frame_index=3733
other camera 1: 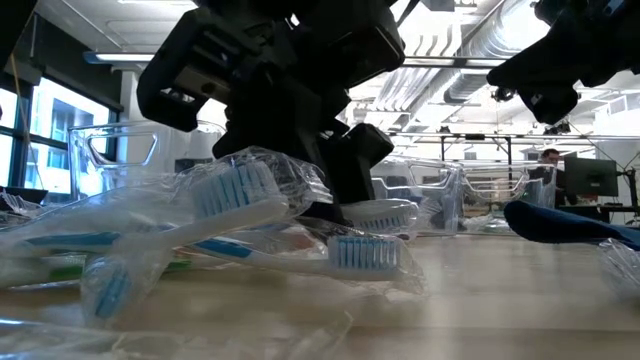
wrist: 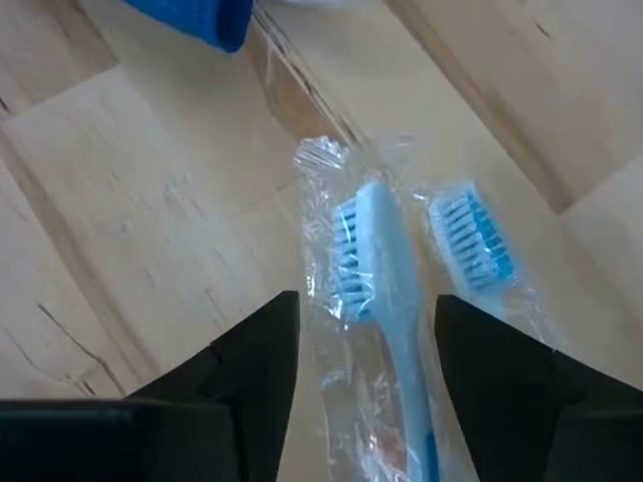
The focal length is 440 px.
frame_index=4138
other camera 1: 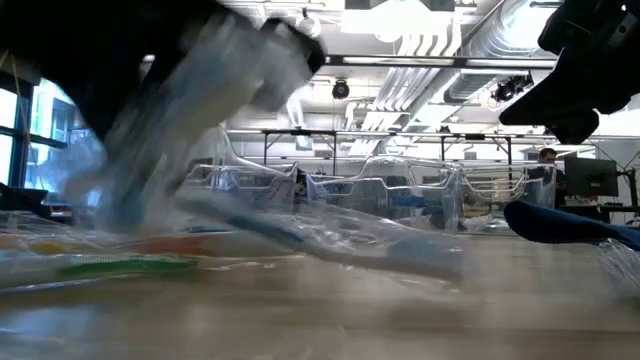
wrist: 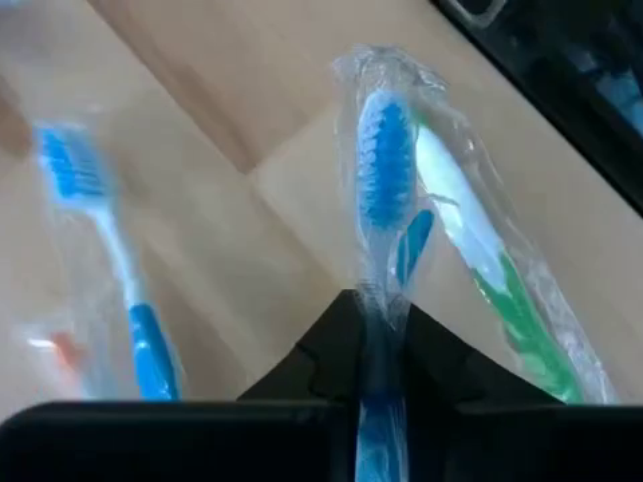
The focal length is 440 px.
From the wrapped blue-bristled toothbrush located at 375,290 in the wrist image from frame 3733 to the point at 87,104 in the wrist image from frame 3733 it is 4.1 inches.
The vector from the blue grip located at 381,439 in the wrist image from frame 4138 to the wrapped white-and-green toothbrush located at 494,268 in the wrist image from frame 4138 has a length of 3.0 inches.
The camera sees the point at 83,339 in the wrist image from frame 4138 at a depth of 5.7 inches.
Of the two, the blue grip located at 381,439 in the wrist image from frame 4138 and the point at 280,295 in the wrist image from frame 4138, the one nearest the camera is the blue grip located at 381,439 in the wrist image from frame 4138.
